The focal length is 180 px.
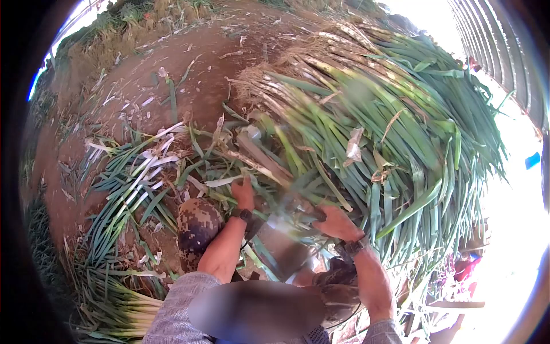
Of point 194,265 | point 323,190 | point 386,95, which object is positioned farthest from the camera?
point 323,190

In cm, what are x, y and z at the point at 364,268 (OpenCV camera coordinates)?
(18.2, 22.1, 34.5)

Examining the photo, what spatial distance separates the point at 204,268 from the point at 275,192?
60.9cm

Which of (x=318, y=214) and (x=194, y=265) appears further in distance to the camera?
(x=318, y=214)

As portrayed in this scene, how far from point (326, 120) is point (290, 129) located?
17.1cm

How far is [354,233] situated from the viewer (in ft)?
1.302

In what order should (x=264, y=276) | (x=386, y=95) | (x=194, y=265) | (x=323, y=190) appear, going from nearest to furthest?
1. (x=194, y=265)
2. (x=386, y=95)
3. (x=323, y=190)
4. (x=264, y=276)

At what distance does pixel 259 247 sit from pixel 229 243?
18.87 inches

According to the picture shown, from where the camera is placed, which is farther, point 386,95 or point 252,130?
point 252,130

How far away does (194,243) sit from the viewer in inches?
13.50

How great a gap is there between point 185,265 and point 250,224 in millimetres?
224

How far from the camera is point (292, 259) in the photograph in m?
0.808

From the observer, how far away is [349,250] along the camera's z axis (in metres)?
0.392

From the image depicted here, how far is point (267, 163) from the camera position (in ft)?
2.001

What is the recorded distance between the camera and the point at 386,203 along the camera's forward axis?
454 millimetres

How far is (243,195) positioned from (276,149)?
0.514 m

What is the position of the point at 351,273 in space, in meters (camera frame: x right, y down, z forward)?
(0.177, 0.271, 0.407)

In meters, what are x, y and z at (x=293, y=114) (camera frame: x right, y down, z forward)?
(0.021, -0.210, 0.588)

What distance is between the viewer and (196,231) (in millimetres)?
347

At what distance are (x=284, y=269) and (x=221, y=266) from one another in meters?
0.542

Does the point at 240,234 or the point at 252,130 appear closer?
the point at 240,234

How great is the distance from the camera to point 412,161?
36.1 centimetres

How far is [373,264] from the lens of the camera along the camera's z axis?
33.6 cm
